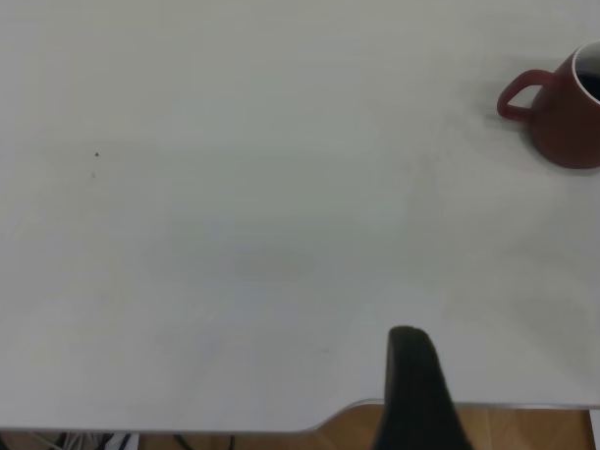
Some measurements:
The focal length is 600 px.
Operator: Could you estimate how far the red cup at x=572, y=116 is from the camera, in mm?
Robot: 514 mm.
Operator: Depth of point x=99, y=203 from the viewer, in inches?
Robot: 20.3 in.
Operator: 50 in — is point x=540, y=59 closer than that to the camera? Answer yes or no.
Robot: Yes.
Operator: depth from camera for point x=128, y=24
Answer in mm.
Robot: 607 mm.
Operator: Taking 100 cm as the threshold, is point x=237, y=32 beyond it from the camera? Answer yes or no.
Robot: No.
